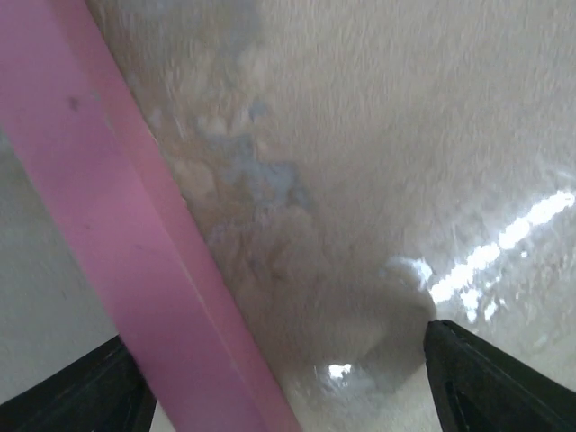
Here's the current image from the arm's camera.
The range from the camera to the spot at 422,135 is 9 centimetres.
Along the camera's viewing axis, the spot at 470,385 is 7 centimetres out.
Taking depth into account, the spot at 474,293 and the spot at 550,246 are 2 centimetres apart.
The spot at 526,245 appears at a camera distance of 9 centimetres.
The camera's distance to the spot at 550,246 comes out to 9 centimetres.
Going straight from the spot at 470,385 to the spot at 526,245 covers 4 centimetres.
